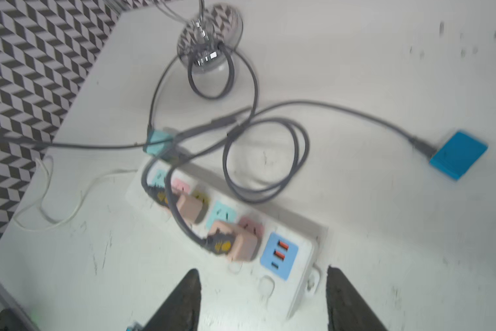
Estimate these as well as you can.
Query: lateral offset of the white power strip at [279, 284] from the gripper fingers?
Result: Right 2.9 centimeters
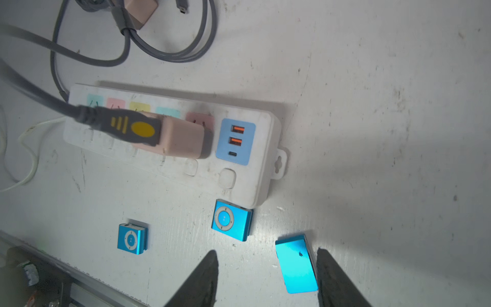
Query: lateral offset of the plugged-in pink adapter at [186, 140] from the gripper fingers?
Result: Left 5.2 centimeters
